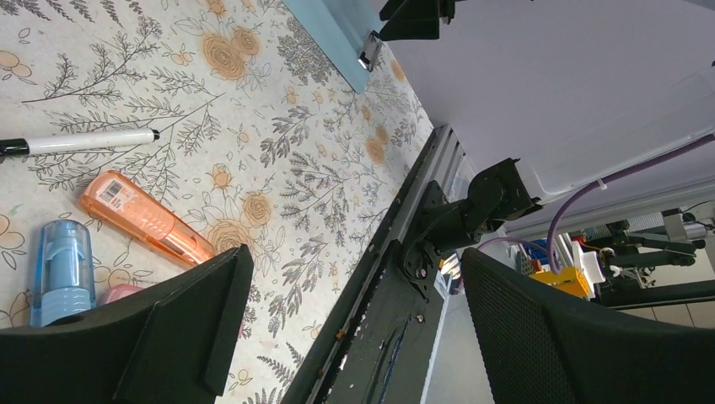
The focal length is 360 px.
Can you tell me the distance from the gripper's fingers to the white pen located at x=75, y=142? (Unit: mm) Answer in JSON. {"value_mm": 177}
